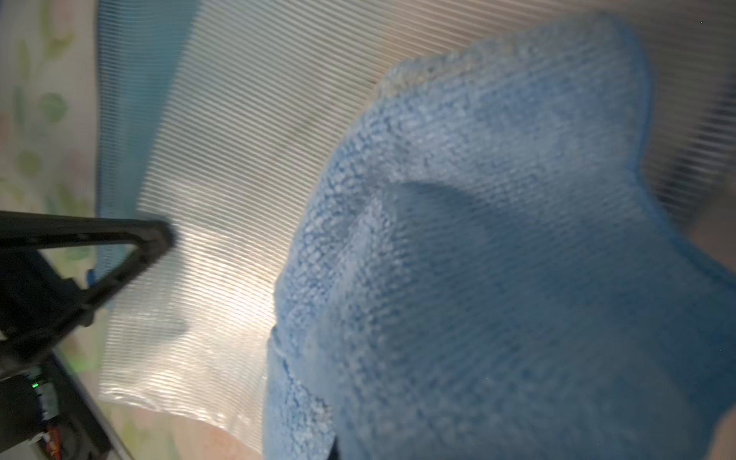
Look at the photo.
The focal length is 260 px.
Depth to the bag @ (239, 159), please. Report lengths in millimetres. Reply in plain English. -> In this image, the depth of the bag @ (239, 159) is roughly 159 mm.
So how far away from us is the spot at pixel (384, 35) in this picture (millimetres)? Reply in plain English. -> The camera is separated from the spot at pixel (384, 35) by 128 mm.
Estimate how far from the lens the spot at pixel (262, 71) is. Report lengths in millimetres. Reply in plain English. -> The spot at pixel (262, 71) lies at roughly 150 mm from the camera.
What depth would a depth sensor at the camera report for the spot at pixel (214, 314) (millimetres)? Reply in plain English. -> The camera sees the spot at pixel (214, 314) at a depth of 176 mm.
